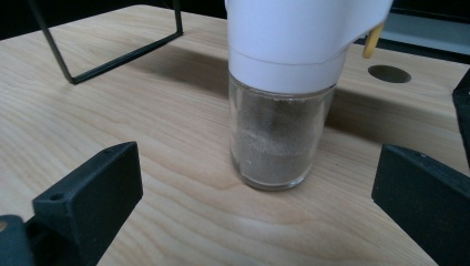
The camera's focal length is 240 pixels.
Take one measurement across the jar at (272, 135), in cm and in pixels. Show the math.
True size ≈ 5.0 cm
Endpoints: (230, 131), (318, 140)
Size in pixels = √((318 - 230)² + (140 - 131)²) = 88 px
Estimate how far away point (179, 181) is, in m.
0.156
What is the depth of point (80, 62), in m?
0.279
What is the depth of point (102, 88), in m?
0.242
